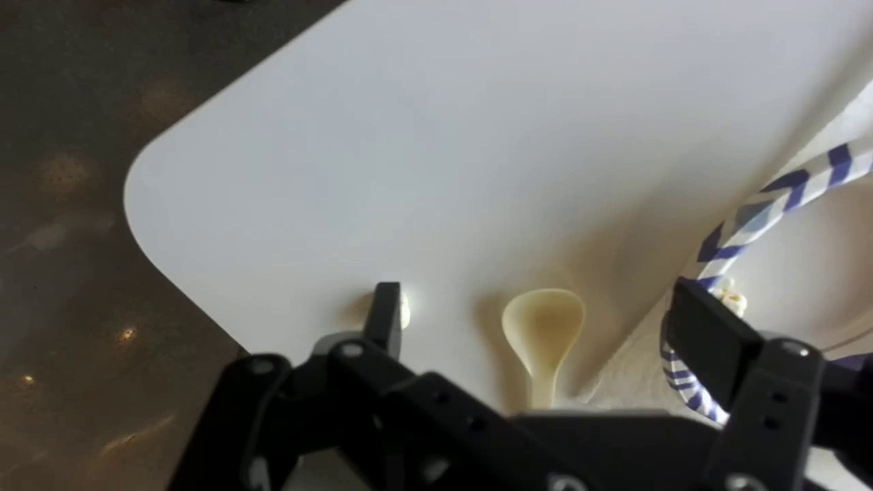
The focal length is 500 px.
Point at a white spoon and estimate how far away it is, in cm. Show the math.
Pixel: (543, 314)
Edges: (503, 331), (565, 355)
Apparent size = sqrt((565 - 503)^2 + (355 - 331)^2) = 66 px
Real size ≈ 3.2 cm
Distance = focal length * real size / apparent size = 500 * 3.2 / 66 = 24.2 cm
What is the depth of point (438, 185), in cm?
20.3
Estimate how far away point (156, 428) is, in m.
1.43
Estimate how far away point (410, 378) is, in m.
0.10
